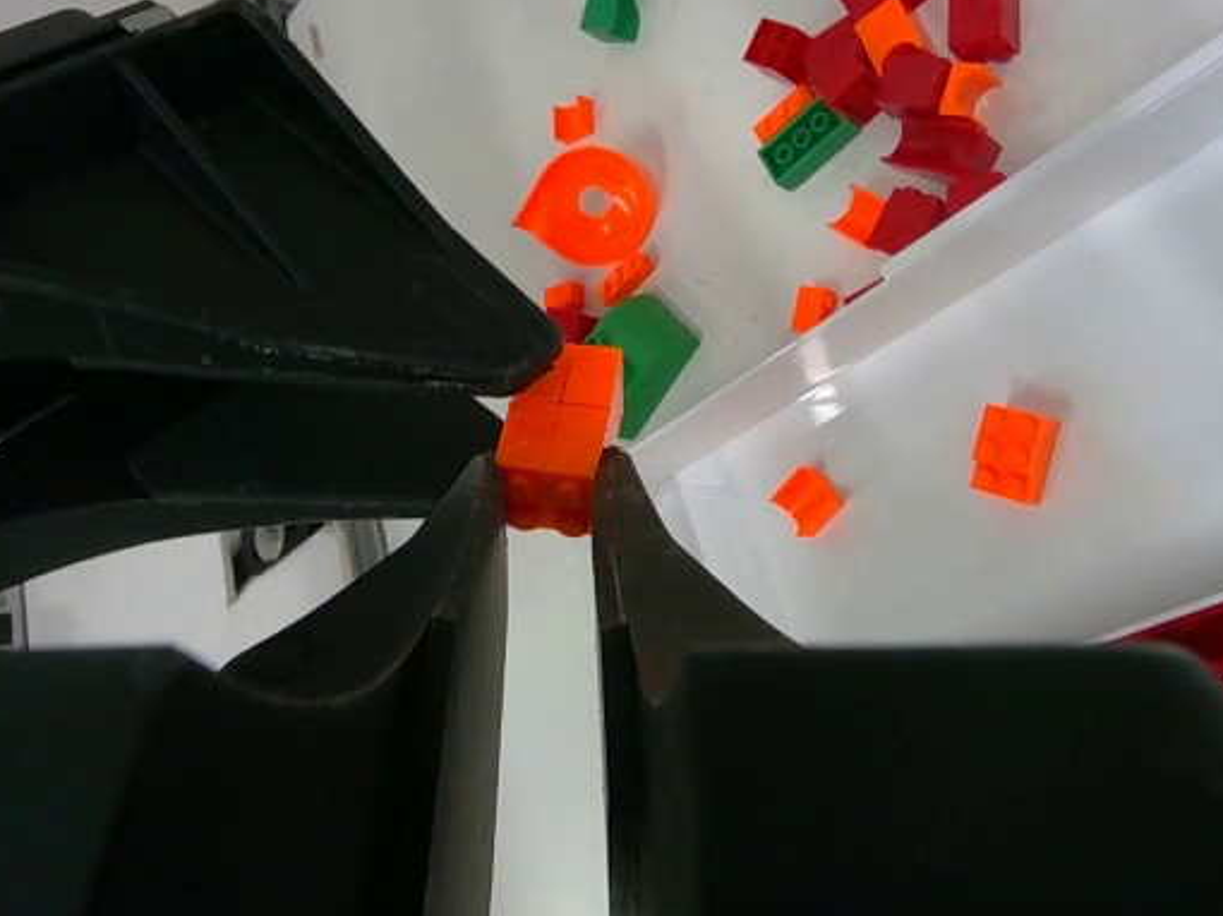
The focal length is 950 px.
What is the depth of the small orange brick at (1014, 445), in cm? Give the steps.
Actual size ≈ 2.4 cm
Endpoints: (1002, 498), (1023, 412)
Size in pixels = √((1023 − 1002)² + (498 − 412)²) = 89 px
Distance from the camera = focal length × actual size ÷ size in pixels = 950 × 2.4 ÷ 89 = 25.6 cm
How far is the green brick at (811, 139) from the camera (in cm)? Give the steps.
Actual size ≈ 3.0 cm
Endpoints: (771, 177), (838, 115)
Size in pixels = √((838 − 771)² + (177 − 115)²) = 91 px
Distance from the camera = focal length × actual size ÷ size in pixels = 950 × 3.0 ÷ 91 = 31.3 cm
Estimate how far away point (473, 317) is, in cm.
14.1
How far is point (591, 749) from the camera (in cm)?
35.8
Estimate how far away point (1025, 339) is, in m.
0.264
